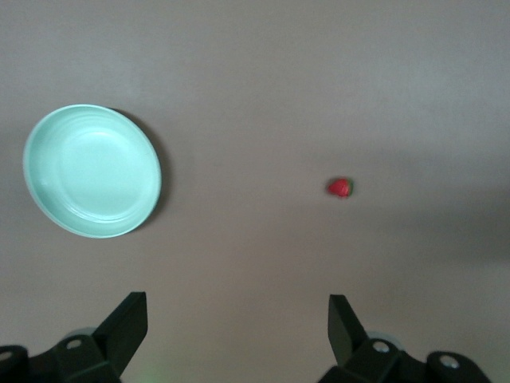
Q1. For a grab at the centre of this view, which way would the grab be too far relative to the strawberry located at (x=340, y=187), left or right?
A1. Left

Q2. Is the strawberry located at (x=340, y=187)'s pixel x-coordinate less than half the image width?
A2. No

